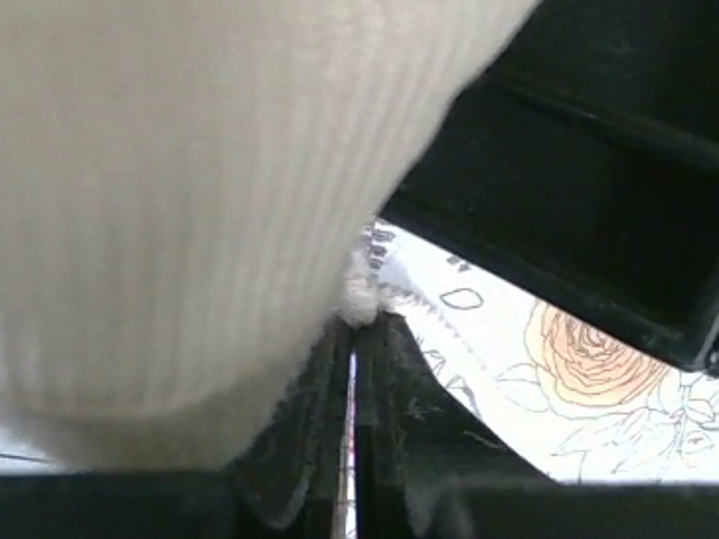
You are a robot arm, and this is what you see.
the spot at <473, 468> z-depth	79mm.
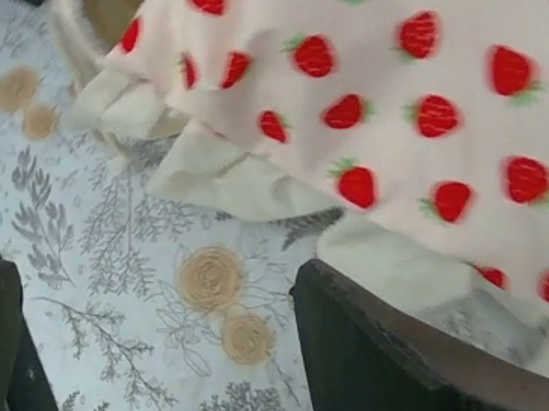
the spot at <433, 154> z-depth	255mm.
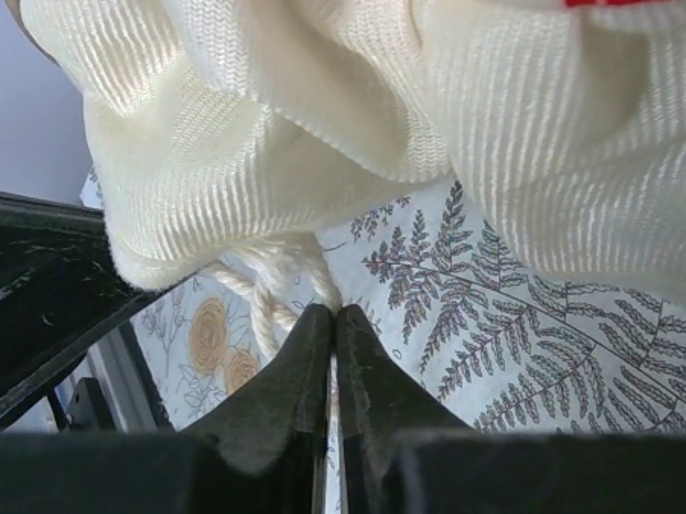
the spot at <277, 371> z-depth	102mm.
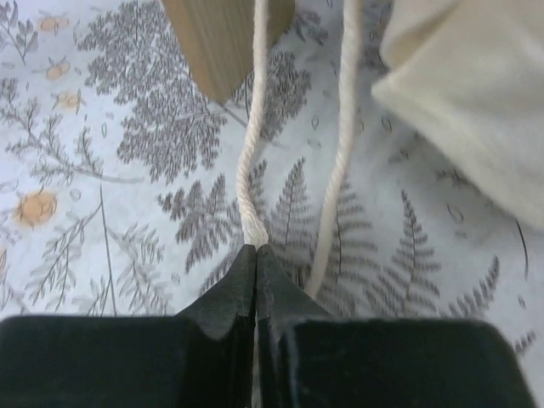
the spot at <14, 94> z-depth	213mm.
